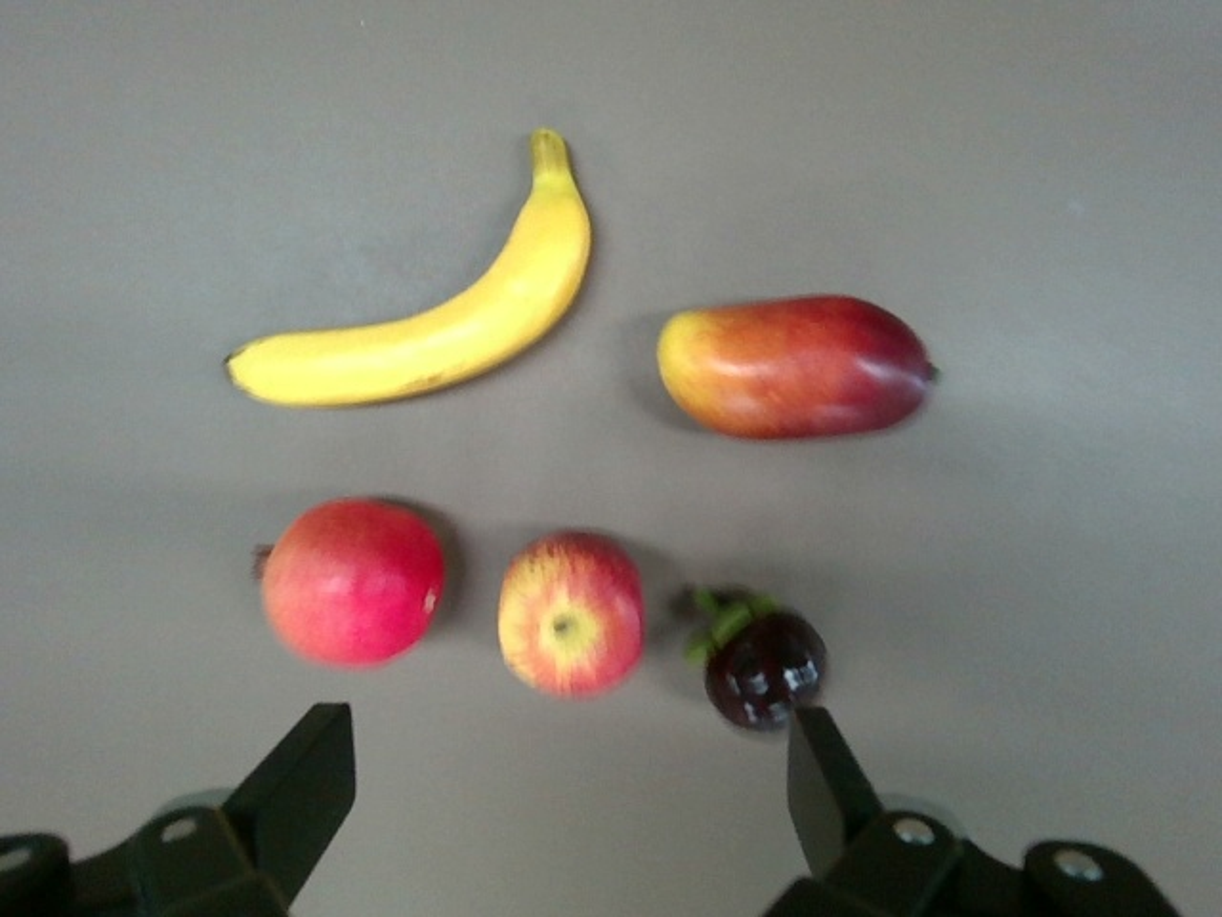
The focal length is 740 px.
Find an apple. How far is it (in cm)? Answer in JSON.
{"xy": [569, 619], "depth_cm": 32.0}
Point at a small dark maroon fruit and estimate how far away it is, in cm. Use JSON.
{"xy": [760, 650], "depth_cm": 34.0}
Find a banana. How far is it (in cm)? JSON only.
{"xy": [363, 363], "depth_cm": 33.4}
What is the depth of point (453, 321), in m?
0.331
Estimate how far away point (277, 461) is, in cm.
37.8
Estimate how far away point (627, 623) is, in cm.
32.3
